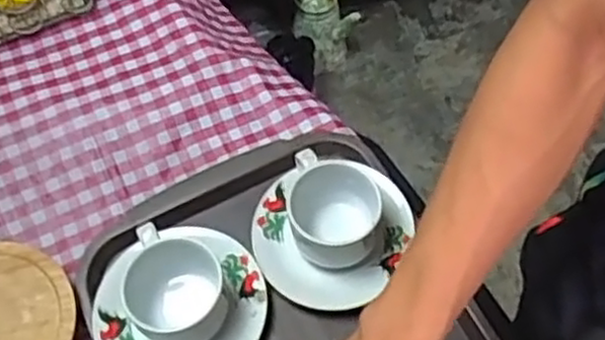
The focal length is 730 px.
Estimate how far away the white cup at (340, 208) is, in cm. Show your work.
Opposite edges: (334, 159), (334, 270)
True size ≈ 10.2 cm
Apparent size = 270 - 159 = 111 px
Distance = focal length * true size / apparent size = 730 * 10.2 / 111 = 67.1 cm
